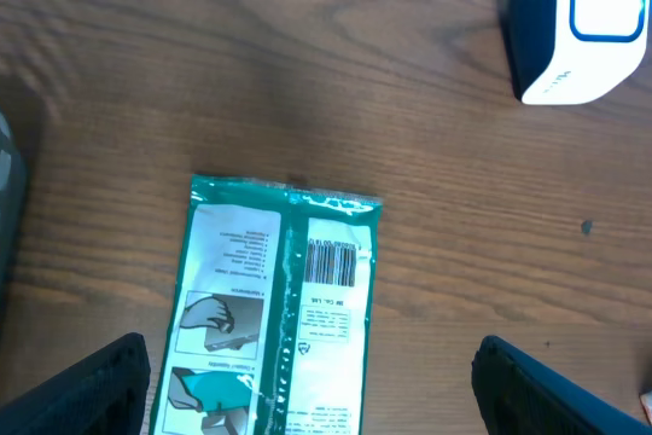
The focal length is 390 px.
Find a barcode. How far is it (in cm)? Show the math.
Location: (330, 257)
Edges: (306, 260), (355, 265)
Size in the image = sqrt((355 - 306)^2 + (265 - 260)^2) = 49 px
Actual size: about 3.5 cm
Depth = focal length * actual size / size in the image = 390 * 3.5 / 49 = 27.9 cm
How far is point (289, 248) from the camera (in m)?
0.273
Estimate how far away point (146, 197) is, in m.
0.277
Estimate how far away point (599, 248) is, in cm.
34.5
